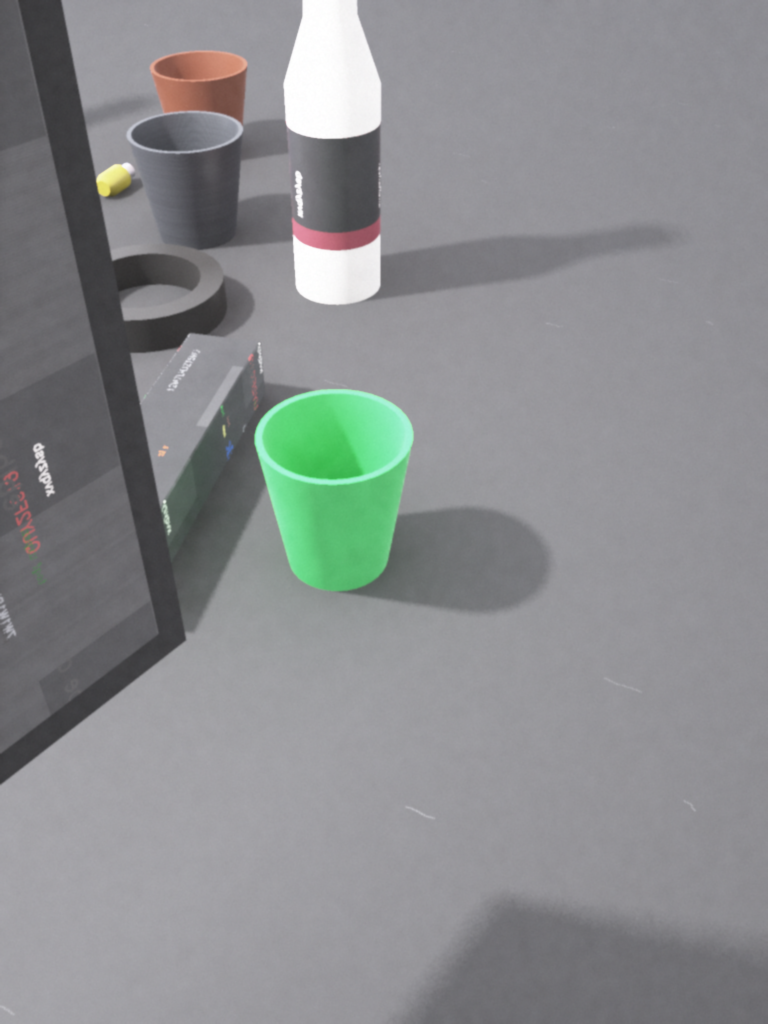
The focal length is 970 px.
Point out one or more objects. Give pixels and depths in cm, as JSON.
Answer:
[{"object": "cup", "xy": [342, 512], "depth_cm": 42.6}]

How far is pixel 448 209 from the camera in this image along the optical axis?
31.26 inches

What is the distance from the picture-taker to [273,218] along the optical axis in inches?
30.71

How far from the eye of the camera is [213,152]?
685mm

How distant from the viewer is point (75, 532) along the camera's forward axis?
9.17 inches

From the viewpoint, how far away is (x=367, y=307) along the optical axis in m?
0.67

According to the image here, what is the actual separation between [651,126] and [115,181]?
1.663 ft

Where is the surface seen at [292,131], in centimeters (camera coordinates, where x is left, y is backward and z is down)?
(5.8, -61.2, -23.9)

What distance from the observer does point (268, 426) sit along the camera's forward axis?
0.45m

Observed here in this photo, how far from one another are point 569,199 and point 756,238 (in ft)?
0.50

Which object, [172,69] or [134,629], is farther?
[172,69]

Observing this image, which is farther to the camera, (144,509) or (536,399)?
(536,399)

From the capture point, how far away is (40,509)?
221 millimetres

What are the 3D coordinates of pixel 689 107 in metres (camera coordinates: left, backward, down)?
(-0.306, -0.977, -0.406)

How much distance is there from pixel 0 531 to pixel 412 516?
1.024 ft

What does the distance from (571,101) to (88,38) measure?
0.58 meters

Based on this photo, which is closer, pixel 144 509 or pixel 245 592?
pixel 144 509

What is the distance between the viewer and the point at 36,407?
20.8 cm
